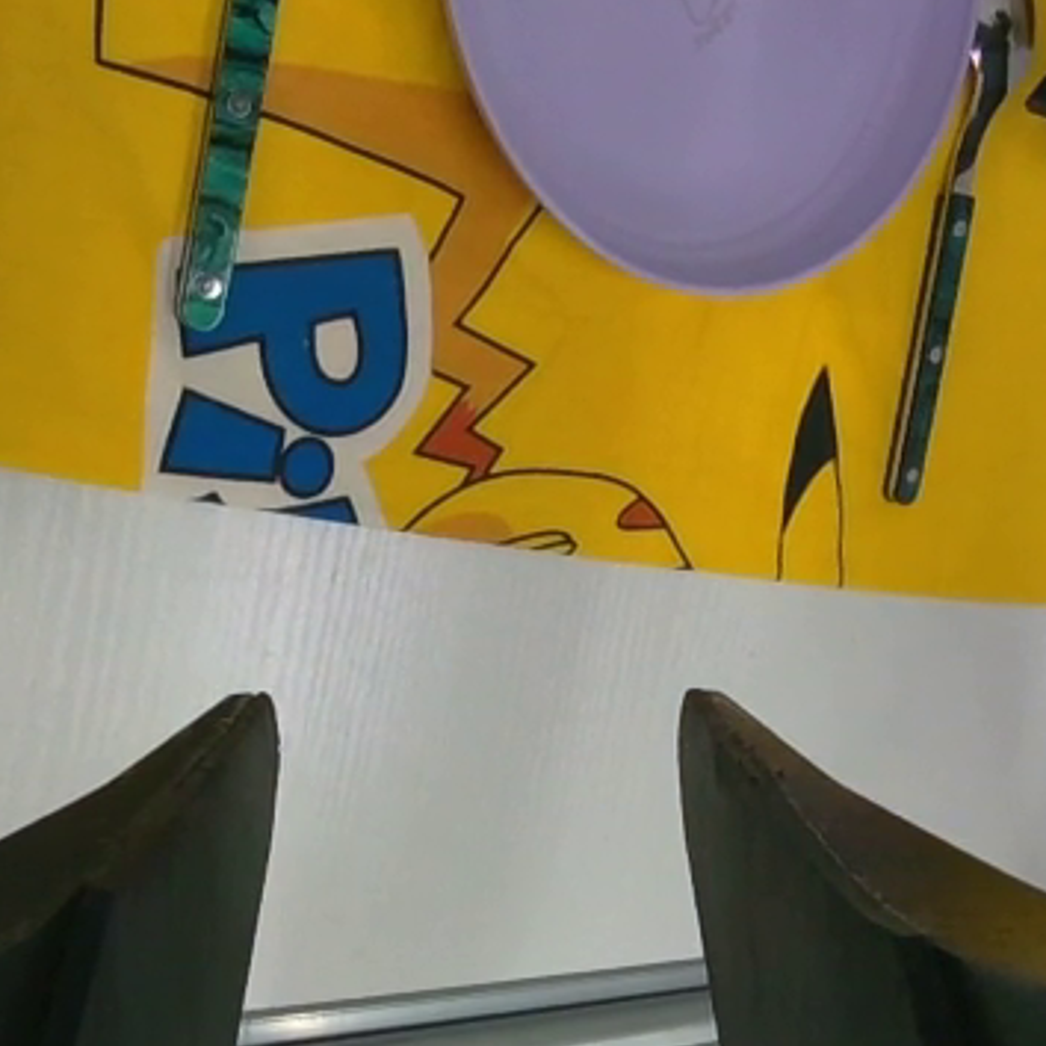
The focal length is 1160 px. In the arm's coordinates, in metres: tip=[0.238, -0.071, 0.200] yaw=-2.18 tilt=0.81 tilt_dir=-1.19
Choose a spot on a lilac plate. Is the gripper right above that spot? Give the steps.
Lilac plate: pixel (719, 48)
Going straight down, the gripper lands at: (134, 509)
Error right in the picture ≈ 0.186 m
Error up in the picture ≈ 0.131 m
Picture right, in the arm's axes = (cos(yaw), sin(yaw)) = (cos(-2.18), sin(-2.18)) = (-0.572, -0.820)
Picture up, in the arm's axes = (-sin(yaw), cos(yaw)) = (0.820, -0.572)
Move = error right · picture right + error up · picture up = 0.186 · (-0.572, -0.820) + 0.131 · (0.820, -0.572) = (0.001, -0.227) m
Target = tip + move = (0.238, -0.071) + (0.001, -0.227) = (0.239, -0.298) m
Distance to move = √(0.001² + (-0.227)²) = 0.227 m
Lined up (within 0.02 m)? 0.227 ≥ 0.02, so no
